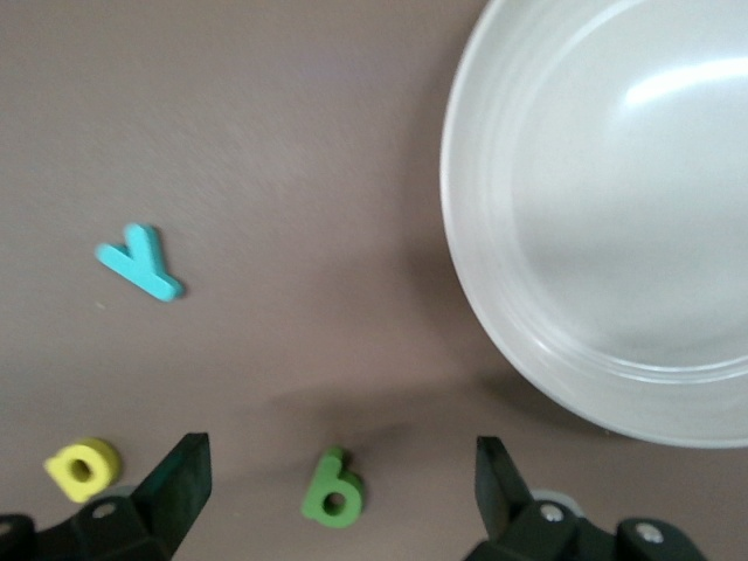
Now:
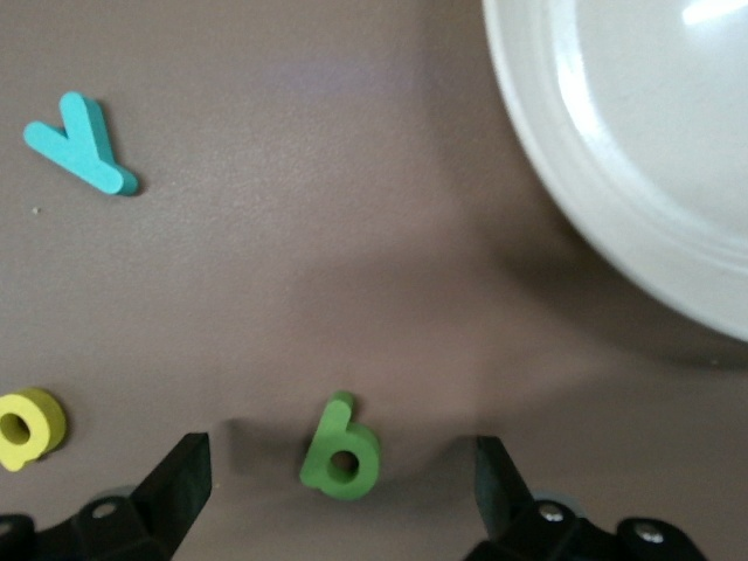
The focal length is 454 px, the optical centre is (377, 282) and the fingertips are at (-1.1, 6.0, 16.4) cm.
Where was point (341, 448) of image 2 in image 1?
[333, 490]
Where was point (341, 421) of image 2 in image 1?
[334, 470]
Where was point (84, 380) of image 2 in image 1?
[134, 432]
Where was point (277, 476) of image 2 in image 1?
[282, 509]
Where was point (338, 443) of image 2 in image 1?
[330, 486]
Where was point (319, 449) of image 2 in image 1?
[316, 490]
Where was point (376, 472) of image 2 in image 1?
[360, 508]
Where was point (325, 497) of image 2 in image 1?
[319, 526]
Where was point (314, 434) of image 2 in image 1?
[311, 479]
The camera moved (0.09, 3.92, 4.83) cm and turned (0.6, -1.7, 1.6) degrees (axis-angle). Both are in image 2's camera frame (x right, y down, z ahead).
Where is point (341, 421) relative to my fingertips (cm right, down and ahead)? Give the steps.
In image 1: (334, 470)
Lens distortion: small
Without the rotation = (334, 470) rotated by (-0.6, 1.7, -1.6) degrees = (353, 476)
Shift in y = 476 - 421 = 55 px
Pixels from centre = 476 - 282 = 194 px
Depth = (focal length * move down - pixels from centre * move ahead) / shift = (454 * 3.92 - 194 * 4.83) / 55 = (1779.68 - 937.02) / 55 = 842.66 / 55 = 15.3 cm
Right of the camera = (x - centre x) * depth / focal length = (341 - 377) * 15.3 / 454 = -1.2 cm
Down from the camera = (y - centre y) * depth / focal length = (421 - 282) * 15.3 / 454 = 4.7 cm
Offset = (right, down, depth) - fingertips = (-1.2, 4.7, 15.3) - (-1.1, 6.0, 16.4) = (-0.1, -1.3, -1.1) cm
Is that point where the fingertips would close? maybe
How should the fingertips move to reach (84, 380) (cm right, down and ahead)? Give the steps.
In image 1: (134, 432)
Lens distortion: small
Without the rotation = (134, 432) rotated by (-0.6, 1.7, -1.6) degrees = (155, 441)
Shift in x = 155 - 84 = 71 px
Pixels from centre = 155 - 377 = -222 px
Depth = (focal length * move right - pixels from centre * move ahead) / shift = (454 * 0.09 - (-222) * 4.83) / 71 = (40.86 - (-1072.26)) / 71 = 1113.12 / 71 = 15.7 cm
Right of the camera = (x - centre x) * depth / focal length = (84 - 377) * 15.7 / 454 = -10.1 cm
Down from the camera = (y - centre y) * depth / focal length = (380 - 282) * 15.7 / 454 = 3.4 cm
Offset = (right, down, depth) - fingertips = (-10.1, 3.4, 15.7) - (-1.1, 6.0, 16.4) = (-9.0, -2.6, -0.7) cm
Is that point where the fingertips would close? no
